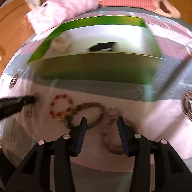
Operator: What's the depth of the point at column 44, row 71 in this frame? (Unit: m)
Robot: Roughly 0.18 metres from the viewpoint.
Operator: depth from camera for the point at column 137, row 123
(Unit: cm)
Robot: It's roughly 13 centimetres from the lens.
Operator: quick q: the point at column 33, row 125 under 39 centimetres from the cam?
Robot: Yep.
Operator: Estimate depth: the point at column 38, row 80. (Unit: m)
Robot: It's roughly 0.23 metres from the lens.
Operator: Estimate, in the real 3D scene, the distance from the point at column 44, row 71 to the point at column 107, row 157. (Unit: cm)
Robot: That's roughly 22 centimetres.
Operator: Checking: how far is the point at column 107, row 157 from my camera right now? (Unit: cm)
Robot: About 12 centimetres from the camera.
